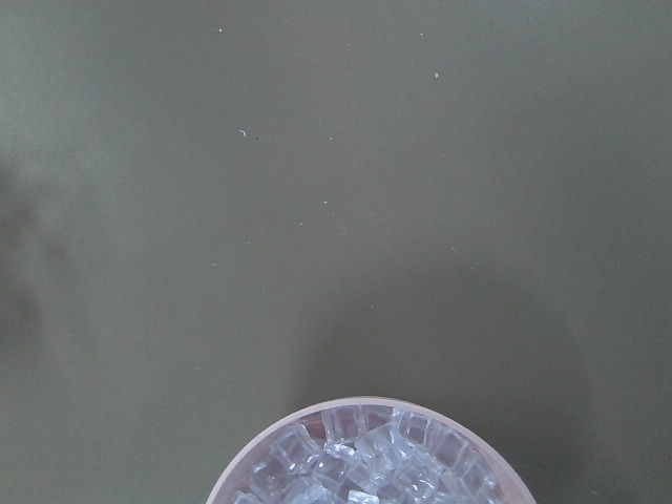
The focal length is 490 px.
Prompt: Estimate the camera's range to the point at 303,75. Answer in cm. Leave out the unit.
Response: 37.7

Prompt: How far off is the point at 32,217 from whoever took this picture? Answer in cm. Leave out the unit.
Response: 39.0

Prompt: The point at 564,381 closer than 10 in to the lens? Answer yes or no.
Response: no

